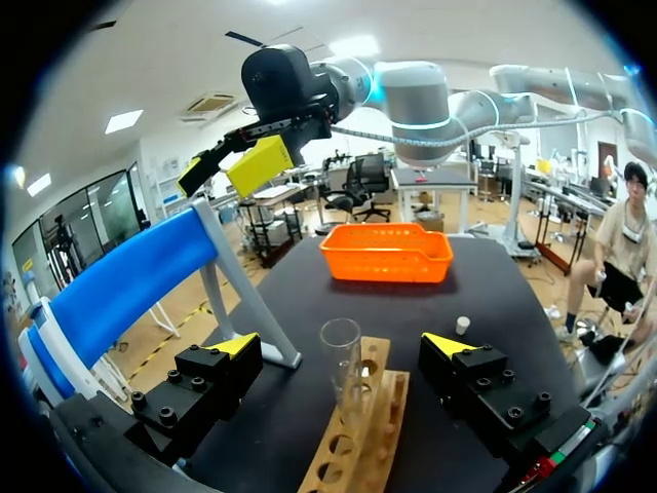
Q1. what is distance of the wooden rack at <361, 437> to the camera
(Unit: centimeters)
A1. 14 cm

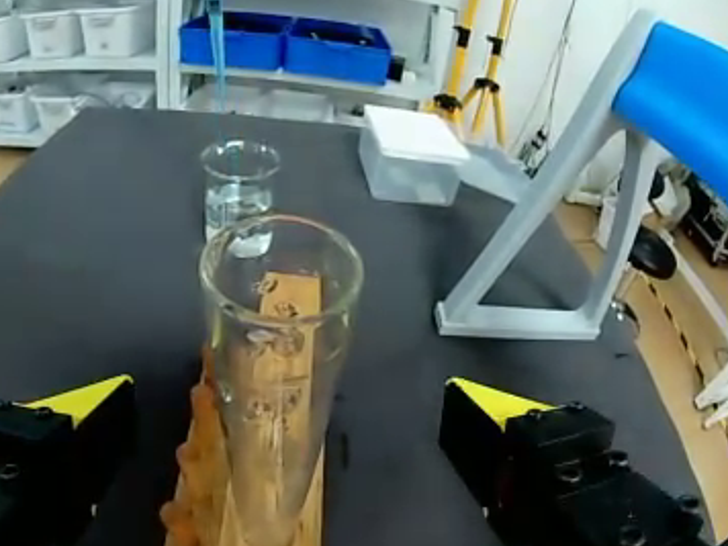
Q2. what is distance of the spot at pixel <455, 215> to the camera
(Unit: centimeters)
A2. 48 cm

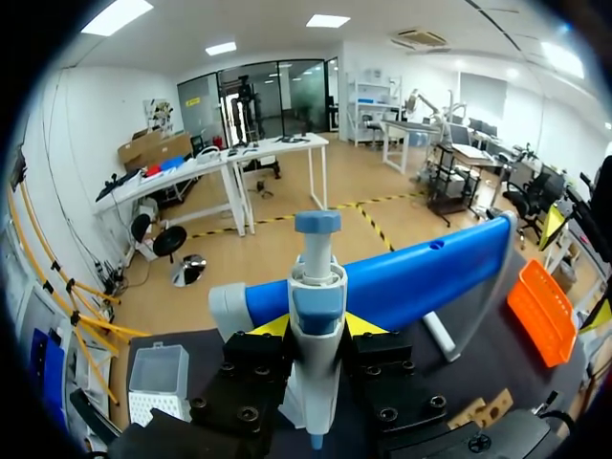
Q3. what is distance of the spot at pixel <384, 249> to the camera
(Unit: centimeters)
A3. 159 cm

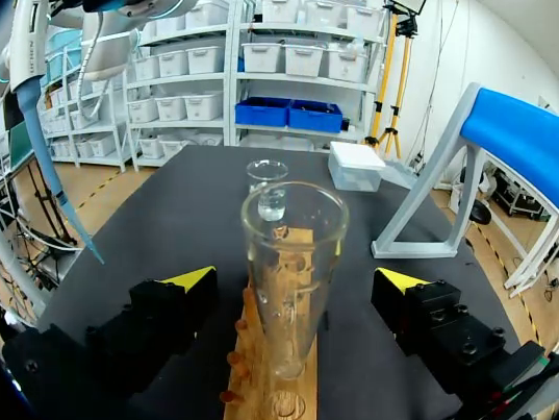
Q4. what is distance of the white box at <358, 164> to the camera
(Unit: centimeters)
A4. 42 cm

